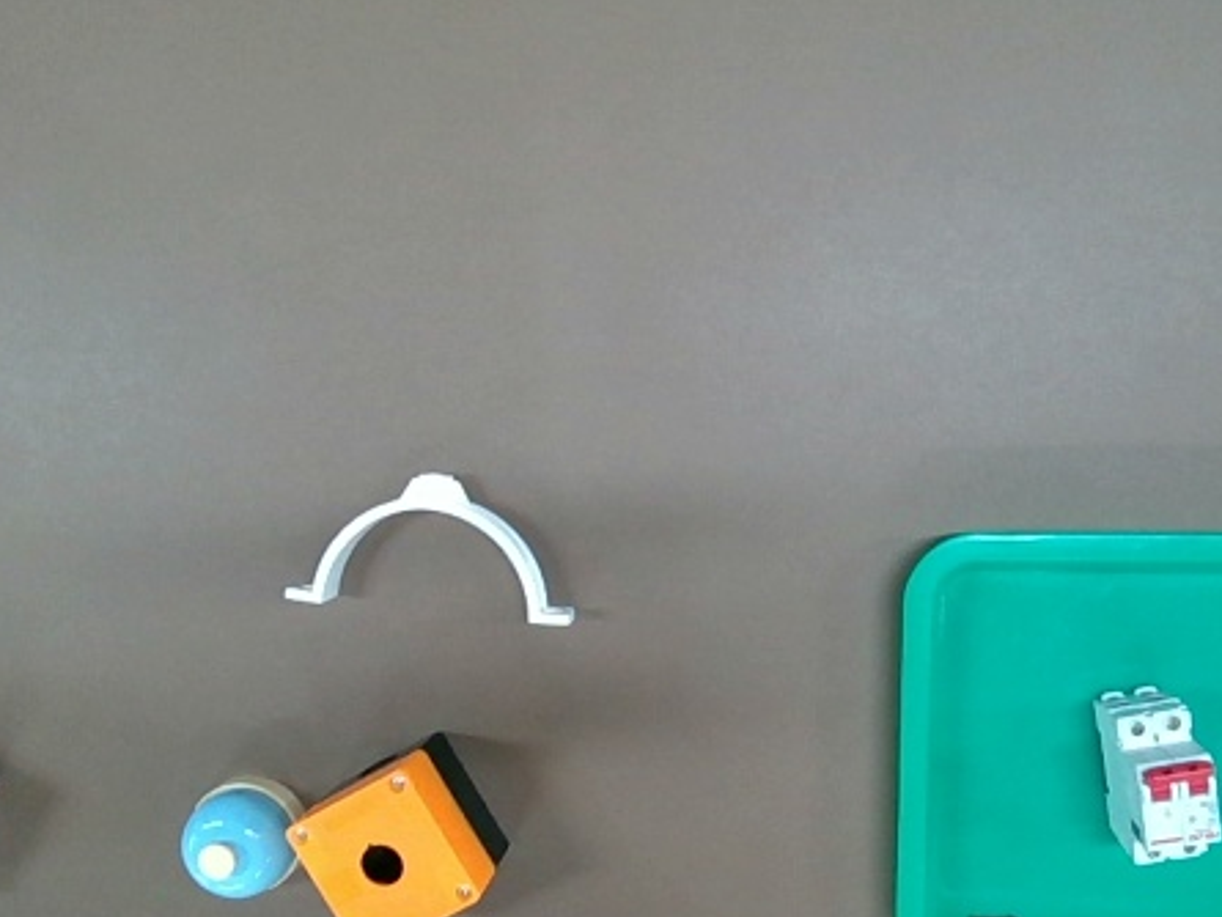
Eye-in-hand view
Imagine showing someone this image flipped left-to-right; which object would they see farther left, the breaker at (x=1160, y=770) or the white curved clamp? Answer: The breaker.
As the camera sees it, on which side, left or right, is the white curved clamp free to be touched without a sideways swipe also catching the breaker? Answer: Left.
